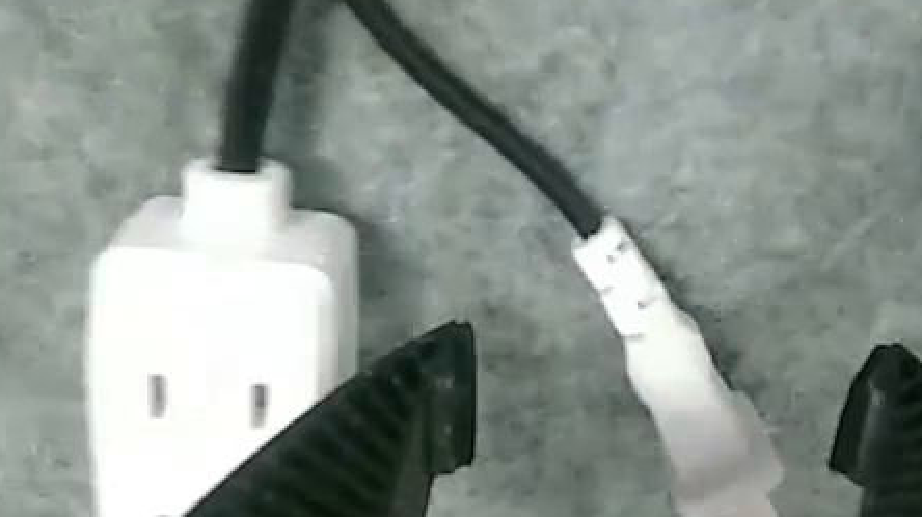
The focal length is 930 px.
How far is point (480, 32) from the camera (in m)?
0.117
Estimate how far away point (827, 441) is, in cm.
14.6
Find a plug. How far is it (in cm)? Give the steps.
Location: (221, 329)
Edge pixels: (88, 427), (333, 215)
Apparent span = √((333 - 88)² + (427 - 215)²) = 324 px
Real span ≈ 3.8 cm
Distance = focal length · real span / apparent span = 930 · 3.8 / 324 = 10.9 cm
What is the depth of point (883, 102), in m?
0.123
